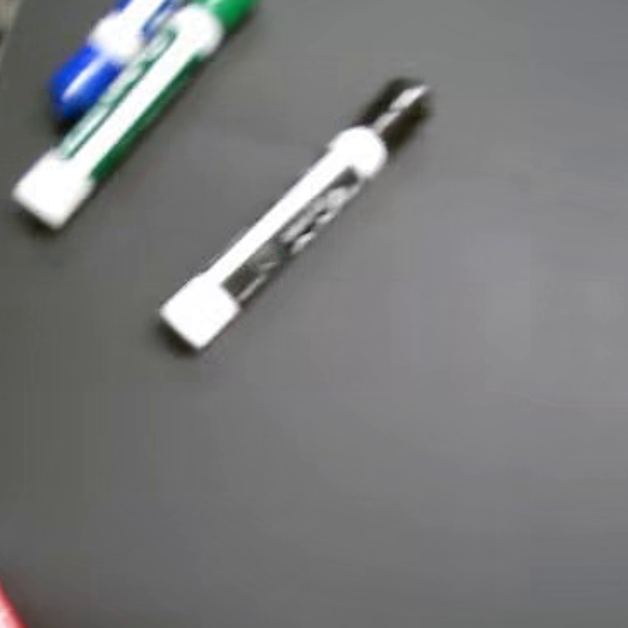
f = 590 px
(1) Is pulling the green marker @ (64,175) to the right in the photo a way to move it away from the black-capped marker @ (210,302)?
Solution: no
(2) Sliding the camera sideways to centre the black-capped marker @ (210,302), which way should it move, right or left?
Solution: left
